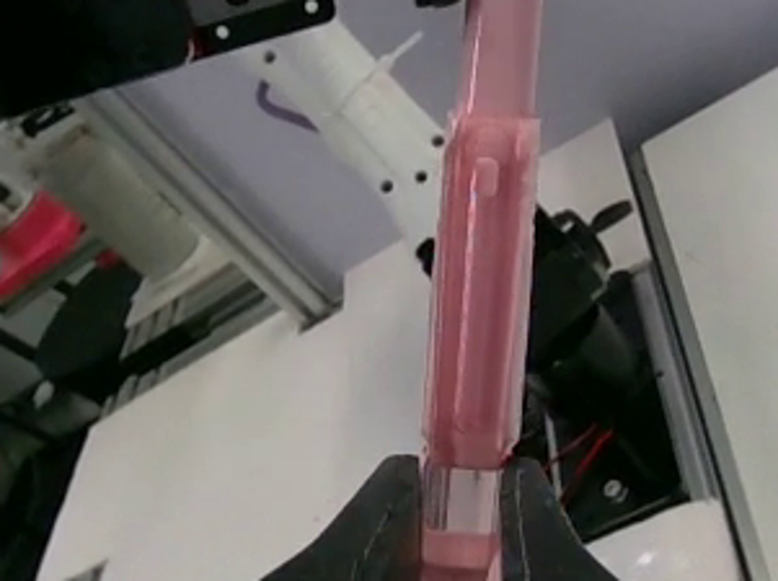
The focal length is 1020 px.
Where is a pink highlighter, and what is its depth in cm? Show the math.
Location: (487, 220)
Endpoints: (432, 283), (527, 289)
Apparent span = sqrt((527 - 432)^2 + (289 - 283)^2) = 95 px
Physical span: about 1.3 cm
Distance from the camera = focal length * physical span / apparent span = 1020 * 1.3 / 95 = 14.0 cm
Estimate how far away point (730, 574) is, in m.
0.48
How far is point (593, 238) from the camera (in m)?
0.53
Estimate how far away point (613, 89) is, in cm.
80.2
